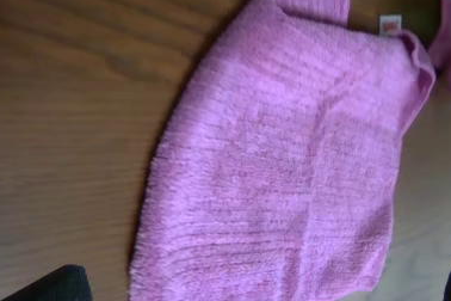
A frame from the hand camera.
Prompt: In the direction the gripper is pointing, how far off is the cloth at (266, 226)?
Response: 6.2in

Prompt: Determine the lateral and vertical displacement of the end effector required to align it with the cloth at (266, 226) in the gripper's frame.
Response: 0.2in to the right and 4.2in down

